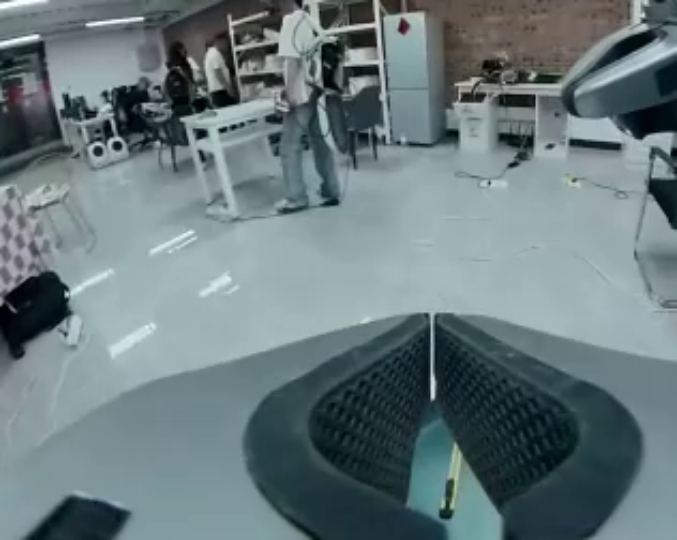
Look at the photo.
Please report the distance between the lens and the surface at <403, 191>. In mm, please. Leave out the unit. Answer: 4233
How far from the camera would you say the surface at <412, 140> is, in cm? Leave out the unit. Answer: 594.2
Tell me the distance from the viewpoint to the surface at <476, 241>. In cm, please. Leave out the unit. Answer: 303.7
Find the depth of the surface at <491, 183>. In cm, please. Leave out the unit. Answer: 398.3
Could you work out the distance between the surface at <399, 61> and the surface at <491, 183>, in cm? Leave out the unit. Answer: 309.3
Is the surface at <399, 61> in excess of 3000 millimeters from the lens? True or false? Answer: True.
